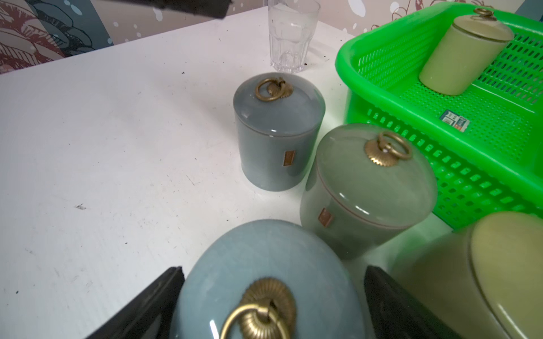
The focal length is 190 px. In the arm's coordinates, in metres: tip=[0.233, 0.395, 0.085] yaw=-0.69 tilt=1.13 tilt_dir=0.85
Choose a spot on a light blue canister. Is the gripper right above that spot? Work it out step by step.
Light blue canister: pixel (258, 252)
Spot straight below the gripper: (273, 276)
Offset right in the picture ≈ -0.008 m
Offset up in the picture ≈ 0.006 m
Picture right, in the arm's axes = (cos(yaw), sin(yaw)) = (cos(-0.69), sin(-0.69)) = (0.771, -0.637)
Picture up, in the arm's axes = (-sin(yaw), cos(yaw)) = (0.637, 0.771)
Move = offset right × picture right + offset up × picture up = -0.008 × (0.771, -0.637) + 0.006 × (0.637, 0.771) = (-0.002, 0.010) m
New position = tip + move = (0.233, 0.395) + (-0.002, 0.010) = (0.231, 0.405) m
Length of the move = √((-0.002)² + 0.010²) = 0.010 m
Lined up (within 0.02 m)? 0.010 < 0.02, so yes
